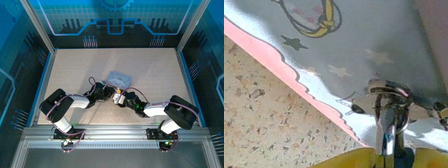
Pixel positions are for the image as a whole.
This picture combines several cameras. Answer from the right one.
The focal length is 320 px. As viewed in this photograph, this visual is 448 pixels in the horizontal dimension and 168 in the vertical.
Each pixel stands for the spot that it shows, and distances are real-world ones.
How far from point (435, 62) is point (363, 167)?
1.35 inches

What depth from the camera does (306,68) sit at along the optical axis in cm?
9.2

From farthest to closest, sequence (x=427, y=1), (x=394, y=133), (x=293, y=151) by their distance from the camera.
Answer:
(x=293, y=151), (x=394, y=133), (x=427, y=1)

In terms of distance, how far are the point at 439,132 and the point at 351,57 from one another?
0.04 meters

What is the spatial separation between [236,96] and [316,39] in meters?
0.06

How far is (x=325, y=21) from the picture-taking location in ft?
0.20

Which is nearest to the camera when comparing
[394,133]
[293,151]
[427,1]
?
[427,1]

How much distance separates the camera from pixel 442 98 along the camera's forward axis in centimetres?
7.1

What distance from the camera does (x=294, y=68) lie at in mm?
97

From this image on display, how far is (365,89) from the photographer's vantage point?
0.285 feet

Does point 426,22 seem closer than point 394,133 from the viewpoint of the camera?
Yes

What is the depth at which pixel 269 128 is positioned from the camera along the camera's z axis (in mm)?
141

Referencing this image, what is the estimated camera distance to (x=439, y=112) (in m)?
0.08

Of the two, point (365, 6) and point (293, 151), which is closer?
point (365, 6)

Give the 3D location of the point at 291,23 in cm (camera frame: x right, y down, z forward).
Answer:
(-0.9, -1.3, 6.9)

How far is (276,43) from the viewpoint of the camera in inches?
3.28

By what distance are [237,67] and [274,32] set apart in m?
0.05

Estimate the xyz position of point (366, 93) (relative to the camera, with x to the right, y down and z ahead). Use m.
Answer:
(0.008, 0.002, 0.087)

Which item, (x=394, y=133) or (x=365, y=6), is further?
(x=394, y=133)

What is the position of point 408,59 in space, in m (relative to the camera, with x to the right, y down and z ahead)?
(0.014, -0.005, 0.061)

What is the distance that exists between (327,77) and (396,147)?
0.093 ft

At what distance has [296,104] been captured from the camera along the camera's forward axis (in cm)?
15.0
